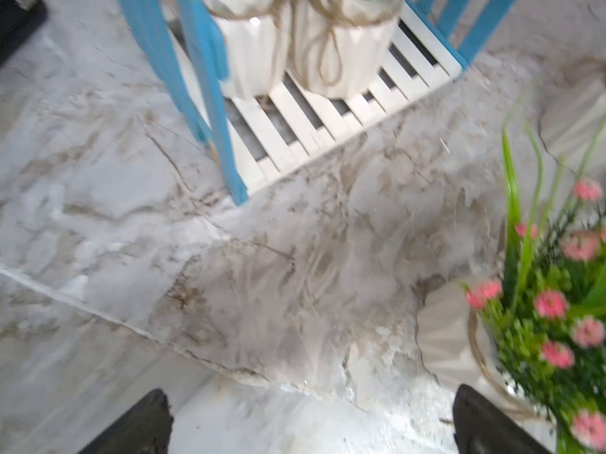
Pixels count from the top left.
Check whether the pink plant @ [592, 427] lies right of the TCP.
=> Yes
